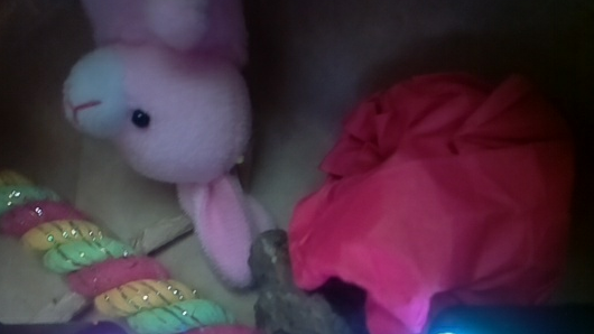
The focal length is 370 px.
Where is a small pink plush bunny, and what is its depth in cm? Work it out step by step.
Pixel: (161, 91)
Opposite edges: (74, 124), (248, 103)
Apparent span = sqrt((248 - 74)^2 + (124 - 103)^2) = 175 px
Real span: about 3.8 cm
Distance from the camera = focal length * real span / apparent span = 370 * 3.8 / 175 = 8.0 cm
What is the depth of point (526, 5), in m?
0.06
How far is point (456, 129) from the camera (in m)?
0.06
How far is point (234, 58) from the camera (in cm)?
8.4
